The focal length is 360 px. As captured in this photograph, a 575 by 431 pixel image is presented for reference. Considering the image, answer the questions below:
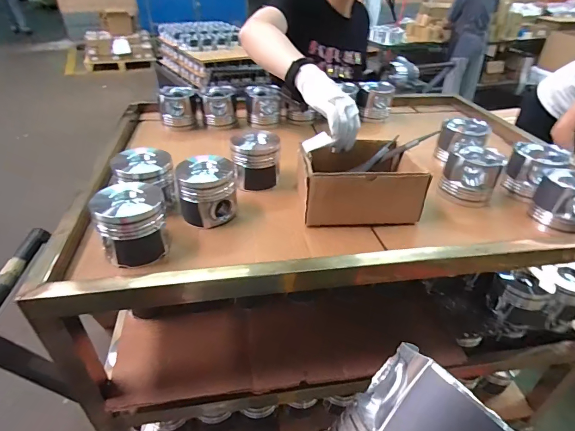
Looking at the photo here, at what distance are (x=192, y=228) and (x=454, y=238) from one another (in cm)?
42.6

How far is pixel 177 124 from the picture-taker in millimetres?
923

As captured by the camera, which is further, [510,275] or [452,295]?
[452,295]

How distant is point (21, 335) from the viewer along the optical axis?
726 millimetres

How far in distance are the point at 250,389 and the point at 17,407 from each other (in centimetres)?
139.5

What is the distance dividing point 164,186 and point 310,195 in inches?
9.67

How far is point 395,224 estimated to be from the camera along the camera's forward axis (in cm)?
61.3

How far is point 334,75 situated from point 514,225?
27.52 inches

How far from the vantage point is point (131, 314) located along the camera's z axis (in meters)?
0.689

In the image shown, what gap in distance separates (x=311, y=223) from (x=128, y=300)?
0.968 feet

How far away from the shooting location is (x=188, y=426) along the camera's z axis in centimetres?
79.0

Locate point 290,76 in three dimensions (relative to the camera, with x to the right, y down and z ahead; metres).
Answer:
(0.006, -0.269, 0.702)

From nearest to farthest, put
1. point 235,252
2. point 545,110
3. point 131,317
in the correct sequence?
point 235,252 → point 131,317 → point 545,110

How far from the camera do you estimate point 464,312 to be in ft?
2.403

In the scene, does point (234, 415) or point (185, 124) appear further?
point (185, 124)

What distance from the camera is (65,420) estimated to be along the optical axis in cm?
138.6

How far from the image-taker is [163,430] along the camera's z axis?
2.543 ft

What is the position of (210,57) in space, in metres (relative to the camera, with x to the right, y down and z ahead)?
(-0.563, -1.159, 2.642)

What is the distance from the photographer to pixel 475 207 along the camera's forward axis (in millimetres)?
673

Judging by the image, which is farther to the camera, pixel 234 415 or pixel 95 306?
pixel 234 415

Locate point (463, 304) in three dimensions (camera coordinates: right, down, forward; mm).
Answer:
(370, 189, 755)

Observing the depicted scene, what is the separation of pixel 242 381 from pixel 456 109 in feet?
3.153

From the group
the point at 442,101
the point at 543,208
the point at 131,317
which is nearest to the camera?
the point at 543,208
